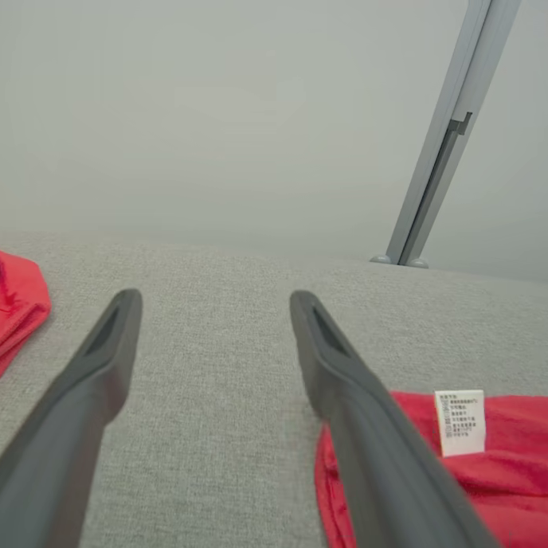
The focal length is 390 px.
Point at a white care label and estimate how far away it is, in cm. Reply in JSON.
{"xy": [460, 403], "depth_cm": 20.9}
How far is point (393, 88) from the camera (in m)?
0.589
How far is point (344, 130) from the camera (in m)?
0.625
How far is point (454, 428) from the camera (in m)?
0.206
